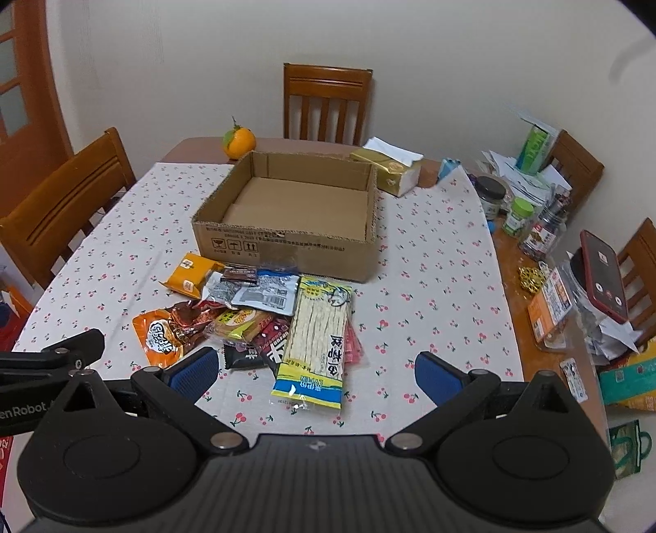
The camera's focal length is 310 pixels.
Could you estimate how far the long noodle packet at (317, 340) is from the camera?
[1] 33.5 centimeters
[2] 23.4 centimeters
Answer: 1
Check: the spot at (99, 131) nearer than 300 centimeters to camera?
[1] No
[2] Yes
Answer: 2
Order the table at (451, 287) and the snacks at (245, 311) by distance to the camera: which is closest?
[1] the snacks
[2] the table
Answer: 1
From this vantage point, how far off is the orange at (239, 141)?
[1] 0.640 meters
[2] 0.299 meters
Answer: 1
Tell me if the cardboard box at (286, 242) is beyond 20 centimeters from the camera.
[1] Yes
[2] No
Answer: 1
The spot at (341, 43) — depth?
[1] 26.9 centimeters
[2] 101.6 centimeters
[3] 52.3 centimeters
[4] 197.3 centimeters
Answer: 2
